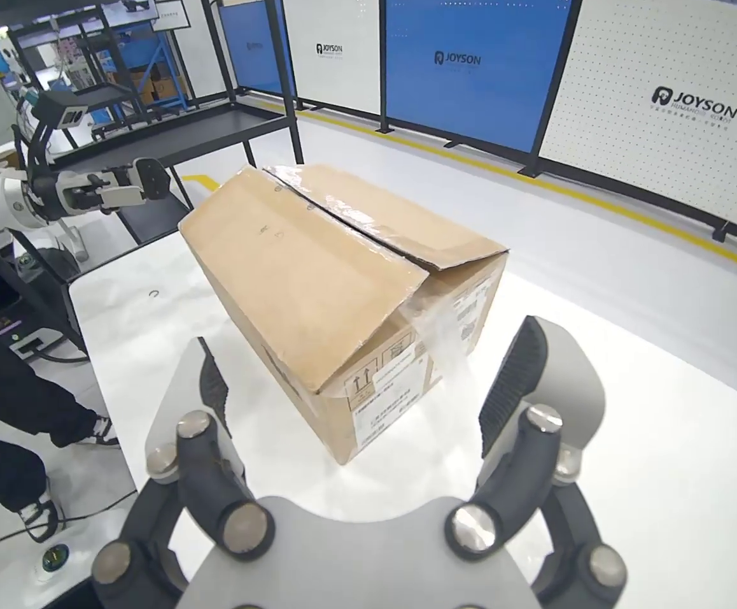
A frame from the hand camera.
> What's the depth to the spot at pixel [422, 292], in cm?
About 26.9 centimetres.
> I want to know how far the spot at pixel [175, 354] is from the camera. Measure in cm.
About 44.4 centimetres.
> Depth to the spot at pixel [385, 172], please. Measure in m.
About 2.168 metres.
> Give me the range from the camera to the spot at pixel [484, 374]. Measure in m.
About 0.382 metres.
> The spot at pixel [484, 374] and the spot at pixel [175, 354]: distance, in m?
About 0.426 metres.
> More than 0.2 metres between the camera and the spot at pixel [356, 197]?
Yes.
